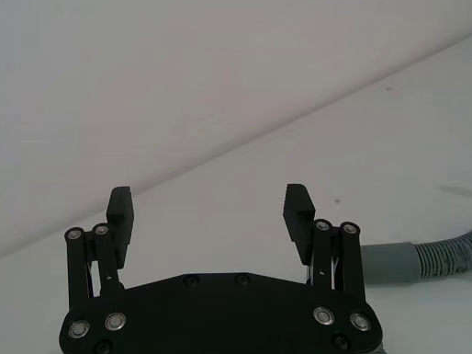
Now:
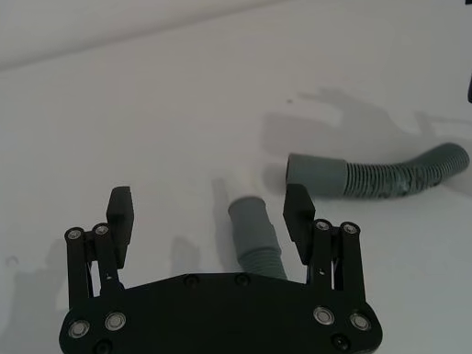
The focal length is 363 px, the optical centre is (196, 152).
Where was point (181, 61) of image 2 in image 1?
[220, 171]
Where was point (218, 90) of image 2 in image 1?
[260, 190]
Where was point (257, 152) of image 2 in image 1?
hidden
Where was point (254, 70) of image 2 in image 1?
[286, 166]
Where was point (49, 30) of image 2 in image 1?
[104, 169]
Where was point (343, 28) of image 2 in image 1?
[351, 115]
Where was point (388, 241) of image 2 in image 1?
[467, 296]
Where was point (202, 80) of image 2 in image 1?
[243, 184]
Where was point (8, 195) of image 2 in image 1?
hidden
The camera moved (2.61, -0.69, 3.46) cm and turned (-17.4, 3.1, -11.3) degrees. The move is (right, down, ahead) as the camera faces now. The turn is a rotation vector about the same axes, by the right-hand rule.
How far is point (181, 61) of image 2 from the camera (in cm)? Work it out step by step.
In image 1: (220, 171)
Lens distortion: small
Corrected for the turn = (220, 171) rotated by (17.4, -3.1, 11.3) degrees = (208, 62)
Parallax in x = 208 - 181 = 27 px
Pixels from centre = 208 - 196 = 12 px
Depth = (focal length * move right - pixels from centre * move ahead) / parallax = (363 * 2.61 - 12 * 3.46) / 27 = (947.43 - 41.52) / 27 = 905.91 / 27 = 33.6 cm
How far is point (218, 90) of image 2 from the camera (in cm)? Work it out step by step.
In image 1: (260, 190)
Lens distortion: small
Corrected for the turn = (260, 190) rotated by (17.4, -3.1, 11.3) degrees = (243, 90)
Parallax in x = 243 - 218 = 25 px
Pixels from centre = 243 - 196 = 47 px
Depth = (focal length * move right - pixels from centre * move ahead) / parallax = (363 * 2.61 - 47 * 3.46) / 25 = (947.43 - 162.62) / 25 = 784.81 / 25 = 31.4 cm
